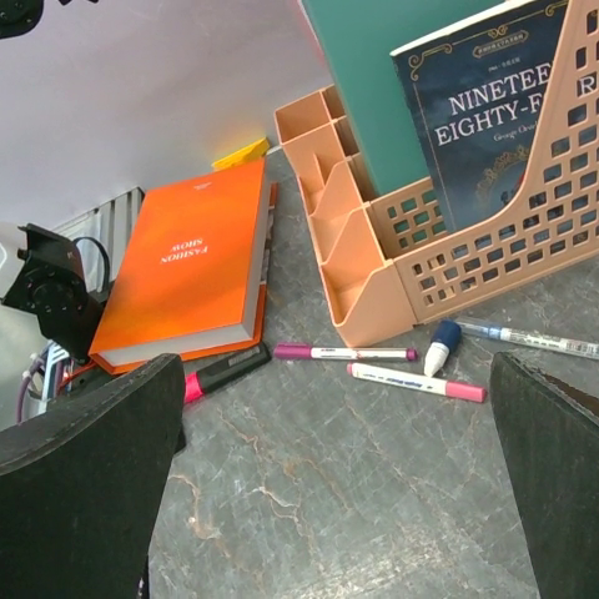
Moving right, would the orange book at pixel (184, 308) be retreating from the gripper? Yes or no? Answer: No.
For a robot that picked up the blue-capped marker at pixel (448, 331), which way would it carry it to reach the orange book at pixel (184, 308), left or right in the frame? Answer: left
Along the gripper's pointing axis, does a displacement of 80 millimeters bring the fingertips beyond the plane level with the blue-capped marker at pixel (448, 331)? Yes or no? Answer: No.
